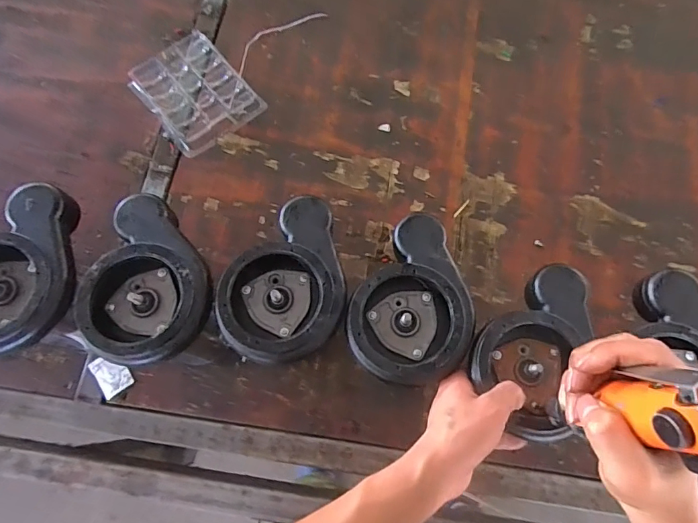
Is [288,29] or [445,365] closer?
[445,365]

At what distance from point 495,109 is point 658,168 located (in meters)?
0.274

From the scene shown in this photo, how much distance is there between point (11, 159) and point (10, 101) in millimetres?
182

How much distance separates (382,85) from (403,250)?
393 millimetres

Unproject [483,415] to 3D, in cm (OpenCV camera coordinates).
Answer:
(11.1, 12.7, 36.0)

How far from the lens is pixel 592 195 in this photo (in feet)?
2.184

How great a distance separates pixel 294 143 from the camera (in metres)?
0.699

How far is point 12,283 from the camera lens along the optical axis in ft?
1.532

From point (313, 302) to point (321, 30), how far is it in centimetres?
54.2

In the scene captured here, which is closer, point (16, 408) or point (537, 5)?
point (16, 408)

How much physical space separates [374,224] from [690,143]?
523 millimetres

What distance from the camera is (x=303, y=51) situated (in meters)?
0.749

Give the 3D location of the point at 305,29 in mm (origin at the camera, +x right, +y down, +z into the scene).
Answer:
(-74, -399, 770)

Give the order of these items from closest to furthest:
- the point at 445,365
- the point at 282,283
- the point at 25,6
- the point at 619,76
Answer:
the point at 445,365 → the point at 282,283 → the point at 619,76 → the point at 25,6

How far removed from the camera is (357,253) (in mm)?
643

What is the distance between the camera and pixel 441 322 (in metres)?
0.439

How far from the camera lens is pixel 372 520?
1.017ft

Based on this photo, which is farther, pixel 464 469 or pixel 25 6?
pixel 25 6

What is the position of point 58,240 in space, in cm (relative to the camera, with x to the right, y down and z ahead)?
(-28.7, -2.1, 45.8)

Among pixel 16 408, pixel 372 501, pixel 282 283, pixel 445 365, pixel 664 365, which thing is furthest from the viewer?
pixel 16 408

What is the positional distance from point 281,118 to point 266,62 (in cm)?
10.9

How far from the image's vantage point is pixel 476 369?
405 millimetres

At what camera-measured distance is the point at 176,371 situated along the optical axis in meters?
0.596
